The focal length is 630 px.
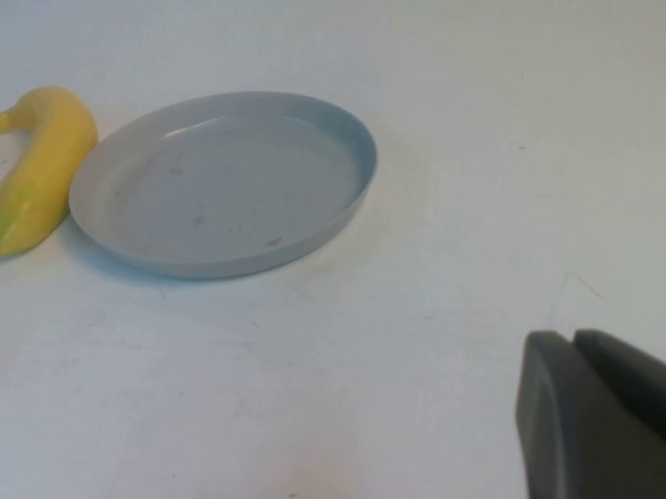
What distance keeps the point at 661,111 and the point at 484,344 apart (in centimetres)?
25.5

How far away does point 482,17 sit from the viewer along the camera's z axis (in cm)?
59.0

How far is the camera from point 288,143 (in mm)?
443

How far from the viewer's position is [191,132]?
18.25 inches

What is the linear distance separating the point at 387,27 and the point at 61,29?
0.34 metres

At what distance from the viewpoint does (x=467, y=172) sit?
407 millimetres

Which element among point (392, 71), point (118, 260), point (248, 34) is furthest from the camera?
point (248, 34)

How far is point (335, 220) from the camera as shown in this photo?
356 millimetres

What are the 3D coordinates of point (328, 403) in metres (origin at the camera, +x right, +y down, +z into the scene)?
(-0.001, 0.063, 0.283)

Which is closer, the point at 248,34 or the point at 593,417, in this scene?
the point at 593,417

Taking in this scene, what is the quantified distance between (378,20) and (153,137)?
27.2 cm

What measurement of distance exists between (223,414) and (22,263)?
18.0 cm

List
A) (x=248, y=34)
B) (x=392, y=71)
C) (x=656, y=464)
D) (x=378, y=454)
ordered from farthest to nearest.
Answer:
(x=248, y=34)
(x=392, y=71)
(x=378, y=454)
(x=656, y=464)

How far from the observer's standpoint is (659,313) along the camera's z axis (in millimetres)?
305

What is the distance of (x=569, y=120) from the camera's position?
44.4cm

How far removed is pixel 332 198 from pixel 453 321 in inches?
4.76

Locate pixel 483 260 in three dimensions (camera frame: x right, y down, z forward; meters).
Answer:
(0.083, -0.001, 0.344)

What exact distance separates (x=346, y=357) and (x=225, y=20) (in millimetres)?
467

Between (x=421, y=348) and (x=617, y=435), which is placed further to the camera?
(x=421, y=348)

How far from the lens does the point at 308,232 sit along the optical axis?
14.55 inches

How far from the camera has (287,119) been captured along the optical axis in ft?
1.51

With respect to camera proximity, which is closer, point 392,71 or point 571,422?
point 571,422

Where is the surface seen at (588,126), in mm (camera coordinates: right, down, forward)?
(176, -94, 435)
